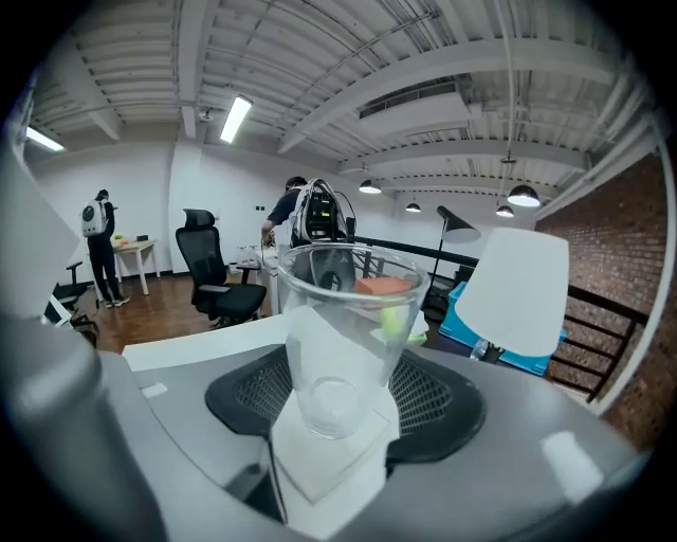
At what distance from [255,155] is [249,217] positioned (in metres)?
1.408

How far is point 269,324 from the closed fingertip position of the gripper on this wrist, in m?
0.449

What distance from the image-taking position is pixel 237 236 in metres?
3.119

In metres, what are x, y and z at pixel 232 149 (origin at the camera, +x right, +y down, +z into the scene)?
(-2.261, -2.474, 2.510)

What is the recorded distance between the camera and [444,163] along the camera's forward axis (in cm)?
307.2

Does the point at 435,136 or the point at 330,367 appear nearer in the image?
the point at 330,367

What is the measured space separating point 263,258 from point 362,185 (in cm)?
292.8

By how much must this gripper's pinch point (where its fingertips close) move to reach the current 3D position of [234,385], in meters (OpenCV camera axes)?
(-0.031, -0.010, -0.063)

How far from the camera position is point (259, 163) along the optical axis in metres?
2.951

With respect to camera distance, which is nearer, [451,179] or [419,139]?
[419,139]

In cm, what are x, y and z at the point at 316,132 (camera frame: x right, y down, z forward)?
(-48.2, -276.3, 268.0)

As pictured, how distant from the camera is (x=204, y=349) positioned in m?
0.312

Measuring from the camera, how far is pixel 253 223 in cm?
326.7

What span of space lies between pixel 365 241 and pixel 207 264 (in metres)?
1.628

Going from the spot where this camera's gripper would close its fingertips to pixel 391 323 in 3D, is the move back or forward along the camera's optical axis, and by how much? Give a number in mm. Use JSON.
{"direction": "back", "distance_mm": 52}

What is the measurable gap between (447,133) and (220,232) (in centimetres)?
478.4

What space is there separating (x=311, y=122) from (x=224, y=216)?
2466 mm

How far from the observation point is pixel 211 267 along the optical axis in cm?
116.1

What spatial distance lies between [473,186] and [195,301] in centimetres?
577.2

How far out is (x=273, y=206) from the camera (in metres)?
3.443

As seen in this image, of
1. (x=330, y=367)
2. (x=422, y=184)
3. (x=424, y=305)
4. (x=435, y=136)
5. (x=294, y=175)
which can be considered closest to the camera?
(x=330, y=367)

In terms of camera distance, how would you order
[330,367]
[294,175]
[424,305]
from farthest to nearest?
[294,175], [424,305], [330,367]

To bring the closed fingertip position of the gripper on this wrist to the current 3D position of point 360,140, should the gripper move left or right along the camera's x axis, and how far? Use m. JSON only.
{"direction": "right", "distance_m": 0.433}

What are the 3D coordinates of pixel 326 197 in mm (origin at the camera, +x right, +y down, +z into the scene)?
(-93, -468, 1006)

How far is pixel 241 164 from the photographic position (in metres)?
2.735

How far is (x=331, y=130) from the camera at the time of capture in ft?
8.523
